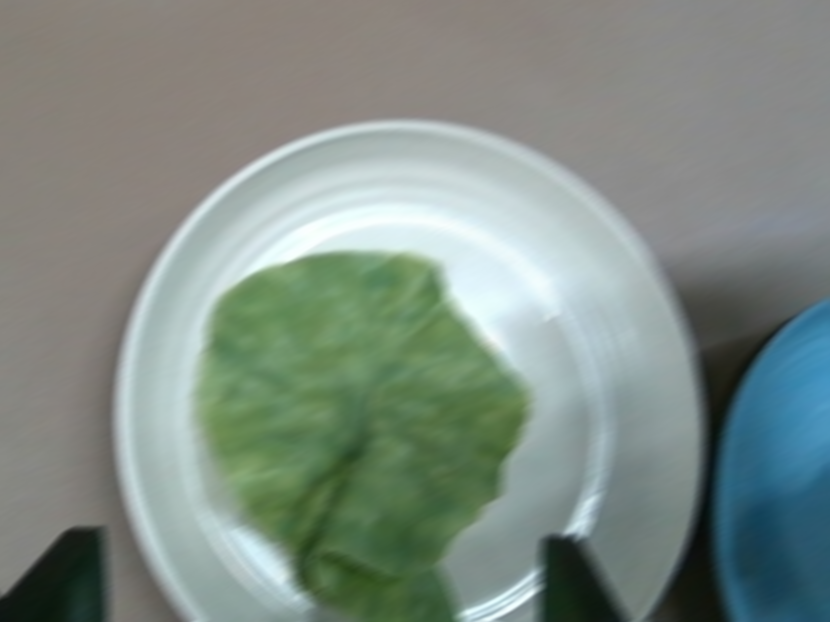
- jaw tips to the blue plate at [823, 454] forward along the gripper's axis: 12 cm
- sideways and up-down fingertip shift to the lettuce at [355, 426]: 1 cm to the right / 1 cm up
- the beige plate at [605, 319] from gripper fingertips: 15 cm
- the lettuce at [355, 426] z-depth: 24 cm
